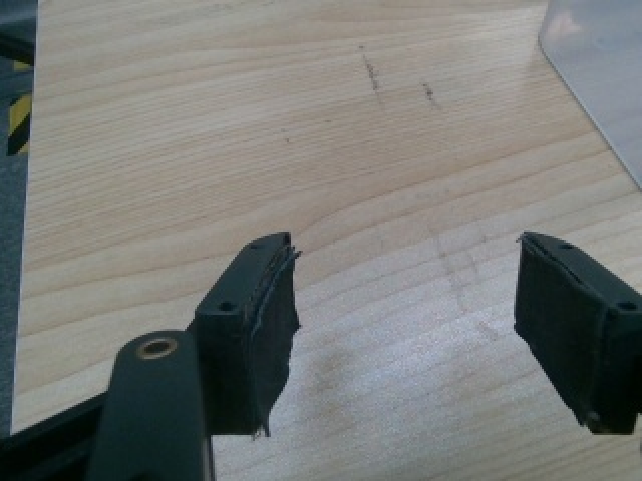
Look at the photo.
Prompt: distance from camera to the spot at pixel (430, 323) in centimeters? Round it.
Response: 14 centimetres

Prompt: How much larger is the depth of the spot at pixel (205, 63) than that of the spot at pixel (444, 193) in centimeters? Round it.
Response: 5 centimetres

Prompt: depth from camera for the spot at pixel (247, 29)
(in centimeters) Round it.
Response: 21 centimetres

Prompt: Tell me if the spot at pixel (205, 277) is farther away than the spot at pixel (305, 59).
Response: No

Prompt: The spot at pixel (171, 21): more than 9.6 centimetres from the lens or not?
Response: Yes

